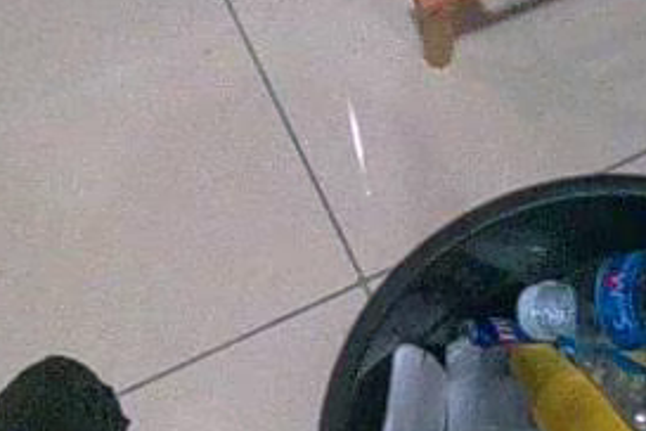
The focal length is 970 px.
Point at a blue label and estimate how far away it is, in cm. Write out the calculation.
Location: (618, 311)
Opposite edges: (617, 259), (625, 346)
Apparent size = √((625 − 617)² + (346 − 259)²) = 87 px
Physical size ≈ 4.2 cm
Distance from the camera = focal length × physical size / apparent size = 970 × 4.2 / 87 = 46.8 cm
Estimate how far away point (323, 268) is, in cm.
70.8
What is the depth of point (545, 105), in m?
0.719
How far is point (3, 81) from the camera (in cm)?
76.9
